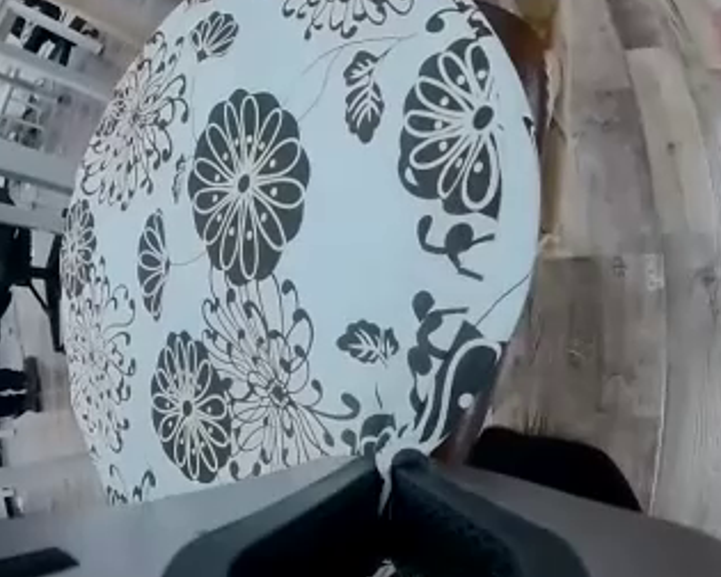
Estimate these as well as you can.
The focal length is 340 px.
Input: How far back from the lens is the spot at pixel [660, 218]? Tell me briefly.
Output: The camera is 39.8 cm from the spot at pixel [660, 218].
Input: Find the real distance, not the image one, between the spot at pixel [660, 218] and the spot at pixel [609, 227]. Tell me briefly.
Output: I'd say 7.8 cm.
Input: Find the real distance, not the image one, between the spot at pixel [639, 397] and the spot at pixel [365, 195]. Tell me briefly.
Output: Approximately 51.8 cm.
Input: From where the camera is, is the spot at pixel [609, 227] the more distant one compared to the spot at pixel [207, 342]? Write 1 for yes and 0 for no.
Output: 1
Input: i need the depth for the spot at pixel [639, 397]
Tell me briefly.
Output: I'd estimate 40.0 cm.
